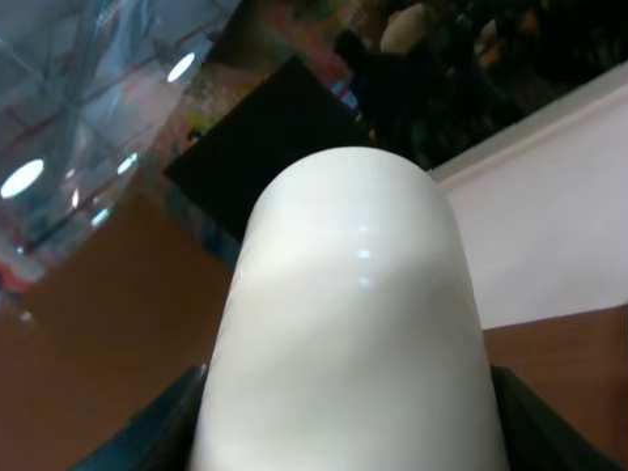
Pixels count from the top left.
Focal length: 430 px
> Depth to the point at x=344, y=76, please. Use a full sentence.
The point at x=344, y=76 sits 117.0 in from the camera.
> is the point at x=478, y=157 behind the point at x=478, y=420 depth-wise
yes
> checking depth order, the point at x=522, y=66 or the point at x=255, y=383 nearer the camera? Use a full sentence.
Between the point at x=522, y=66 and the point at x=255, y=383, the one more in the foreground is the point at x=255, y=383.
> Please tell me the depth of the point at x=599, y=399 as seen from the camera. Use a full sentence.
Along the camera's viewing axis, the point at x=599, y=399 is 25.1 in out.
